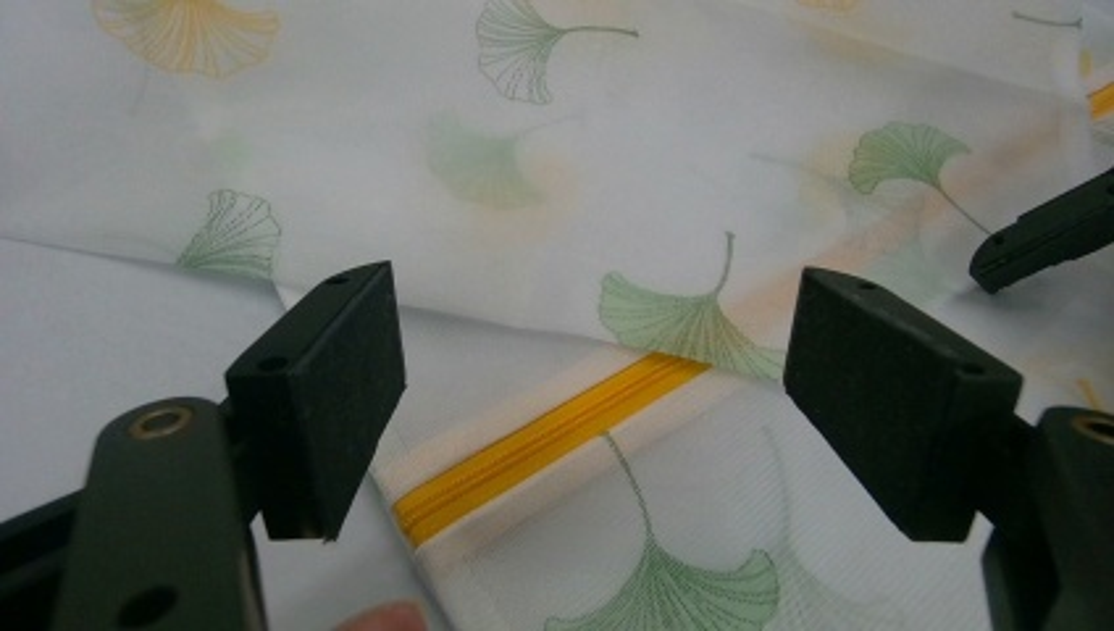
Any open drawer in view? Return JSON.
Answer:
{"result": false}
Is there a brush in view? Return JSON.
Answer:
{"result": false}
